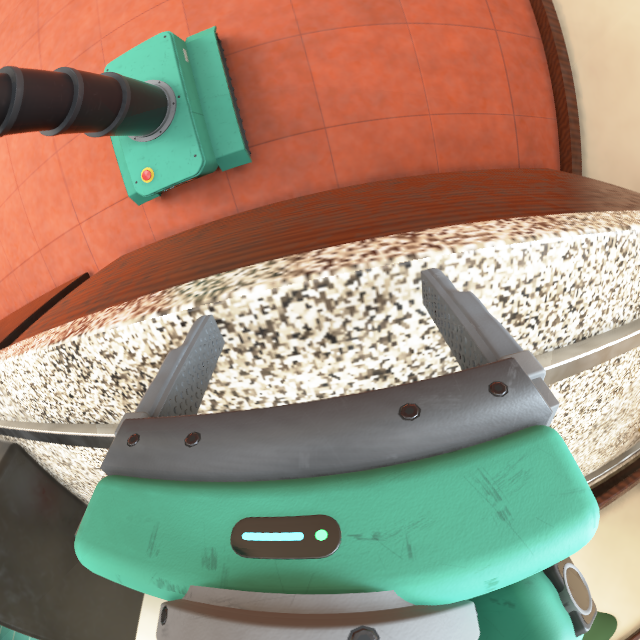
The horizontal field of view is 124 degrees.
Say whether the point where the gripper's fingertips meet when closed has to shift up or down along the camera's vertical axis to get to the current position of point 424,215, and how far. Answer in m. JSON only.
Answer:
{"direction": "up", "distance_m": 0.165}

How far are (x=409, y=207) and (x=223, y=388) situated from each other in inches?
18.32

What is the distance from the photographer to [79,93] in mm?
289

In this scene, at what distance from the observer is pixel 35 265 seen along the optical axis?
1.066 meters

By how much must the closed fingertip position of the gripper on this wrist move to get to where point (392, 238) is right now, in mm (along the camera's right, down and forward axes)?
(50, -48, 36)

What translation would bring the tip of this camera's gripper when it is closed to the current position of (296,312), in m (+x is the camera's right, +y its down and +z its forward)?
(-0.012, 0.002, 0.022)

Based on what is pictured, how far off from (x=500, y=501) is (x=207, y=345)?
13.7 centimetres

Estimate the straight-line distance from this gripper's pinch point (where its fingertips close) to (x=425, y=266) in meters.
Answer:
0.067

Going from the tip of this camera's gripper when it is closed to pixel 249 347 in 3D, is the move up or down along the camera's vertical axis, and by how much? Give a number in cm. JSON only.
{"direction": "down", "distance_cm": 2.4}

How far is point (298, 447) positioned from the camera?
0.056 meters

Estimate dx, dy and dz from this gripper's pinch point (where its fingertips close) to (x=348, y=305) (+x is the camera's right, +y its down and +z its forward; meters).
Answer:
(0.018, -0.002, 0.020)

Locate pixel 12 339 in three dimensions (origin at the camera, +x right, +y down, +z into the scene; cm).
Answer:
(-108.3, 6.9, 63.7)

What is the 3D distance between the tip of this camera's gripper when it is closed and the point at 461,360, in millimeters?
77

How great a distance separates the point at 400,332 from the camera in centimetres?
18.2

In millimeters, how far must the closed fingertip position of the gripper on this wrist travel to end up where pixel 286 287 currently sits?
25

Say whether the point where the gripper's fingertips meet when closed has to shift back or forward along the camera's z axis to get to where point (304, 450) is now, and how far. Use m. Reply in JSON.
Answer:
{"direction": "back", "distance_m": 0.097}

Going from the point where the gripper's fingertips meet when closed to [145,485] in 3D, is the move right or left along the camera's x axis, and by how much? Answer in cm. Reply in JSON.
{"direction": "left", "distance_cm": 3.8}

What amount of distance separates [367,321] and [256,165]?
96.4cm

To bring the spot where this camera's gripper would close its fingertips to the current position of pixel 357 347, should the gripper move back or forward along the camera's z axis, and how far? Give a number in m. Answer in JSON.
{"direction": "forward", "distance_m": 0.035}

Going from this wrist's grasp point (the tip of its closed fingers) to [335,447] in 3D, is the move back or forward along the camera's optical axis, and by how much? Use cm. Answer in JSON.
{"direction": "back", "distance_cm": 9.8}
